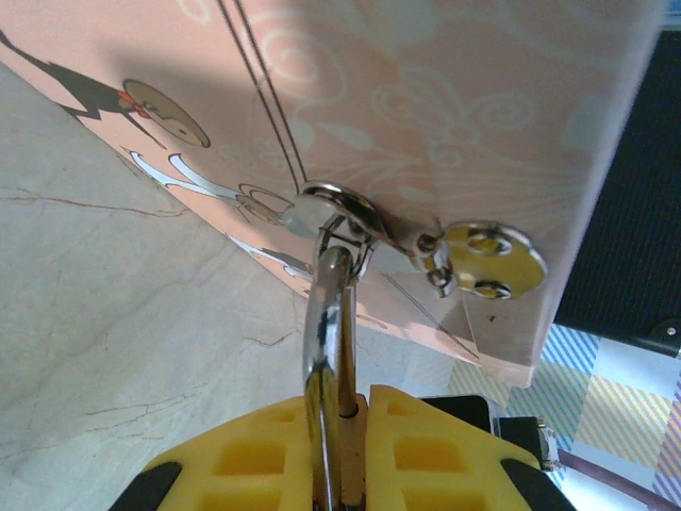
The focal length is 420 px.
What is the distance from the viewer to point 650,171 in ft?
1.275

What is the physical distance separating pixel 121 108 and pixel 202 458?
0.180ft

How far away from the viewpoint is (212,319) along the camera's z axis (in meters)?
0.124

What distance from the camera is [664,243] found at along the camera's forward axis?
0.382 metres

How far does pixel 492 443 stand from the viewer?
0.067 metres

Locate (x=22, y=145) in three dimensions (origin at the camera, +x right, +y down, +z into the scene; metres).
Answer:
(-0.054, -0.019, 0.071)

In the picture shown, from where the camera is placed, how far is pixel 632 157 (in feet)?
1.298

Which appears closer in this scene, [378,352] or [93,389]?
[93,389]

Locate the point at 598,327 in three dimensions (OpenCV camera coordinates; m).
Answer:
(0.257, 0.069, 0.403)

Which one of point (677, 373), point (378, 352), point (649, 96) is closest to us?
point (378, 352)

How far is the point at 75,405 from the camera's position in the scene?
0.301 ft

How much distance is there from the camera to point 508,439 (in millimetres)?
192

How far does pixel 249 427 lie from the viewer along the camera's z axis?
7.3 cm

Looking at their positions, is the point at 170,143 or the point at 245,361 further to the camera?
the point at 245,361

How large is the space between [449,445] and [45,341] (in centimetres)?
8.0
